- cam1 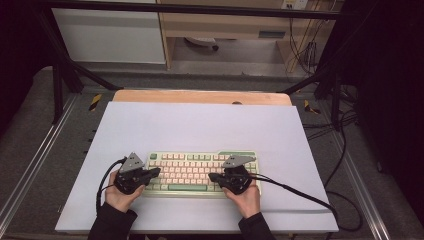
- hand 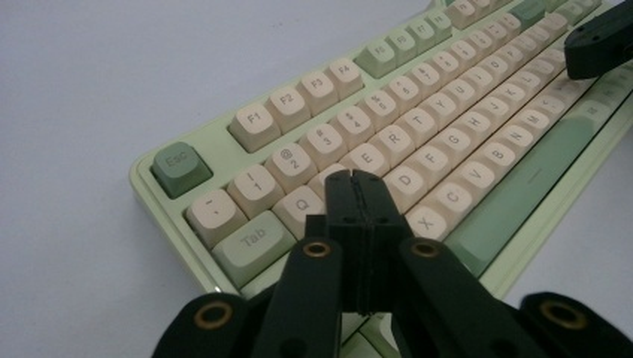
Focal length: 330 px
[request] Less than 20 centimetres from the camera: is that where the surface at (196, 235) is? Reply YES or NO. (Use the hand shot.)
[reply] YES
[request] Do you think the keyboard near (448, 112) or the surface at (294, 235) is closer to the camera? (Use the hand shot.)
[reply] the surface at (294, 235)
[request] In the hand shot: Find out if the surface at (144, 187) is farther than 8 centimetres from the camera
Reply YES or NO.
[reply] YES
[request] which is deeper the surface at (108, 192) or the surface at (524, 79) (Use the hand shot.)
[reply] the surface at (524, 79)
